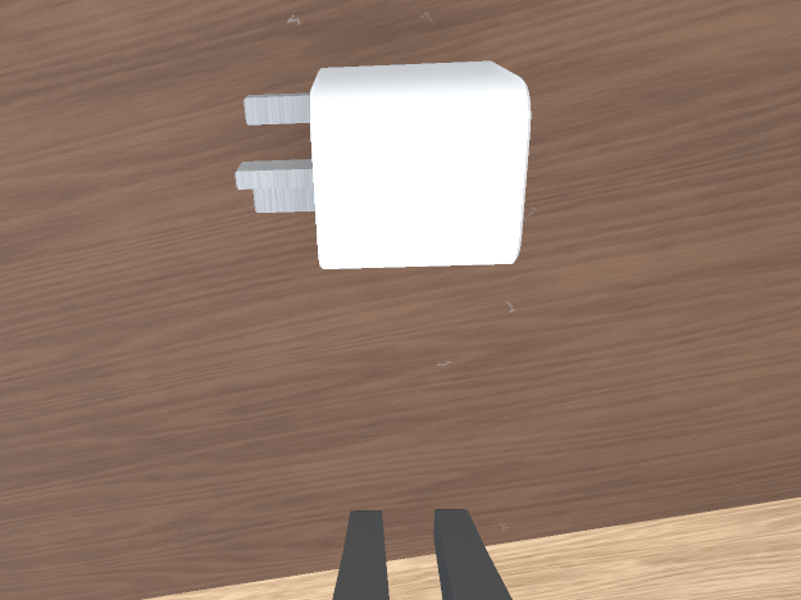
Question: Along the tool's pointing axis, how far past the tip is the spot at (764,78)? Give it in inches. No need to be exact.
Answer: Around 3in

Question: Along the tool's pointing axis, how far past the tip is the spot at (619,350)? Give it in inches. No need to be exact.
Answer: Around 3in

Question: Along the tool's pointing axis, how far past the tip is the spot at (463,441)? Give it in inches. No need to be exact.
Answer: Around 3in

Question: Needed: the hand-frame displacement taking the fingertips to the plug. Give it in inches. No need to be exact.
Answer: 0in left, 2in up, 1in forward

Question: Does reaching the spot at (619,350) mean moving the hand left or right?
Answer: Right

Question: You're looking through the wrist camera. How would you move to aim straight at the spot at (764,78)? Give it in inches. No need to be exact.
Answer: 4in right, 3in up

Question: How far must I translate sideways so my jaws align with the spot at (463,441)? Give it in inches. No need to be exact.
Answer: 1in right

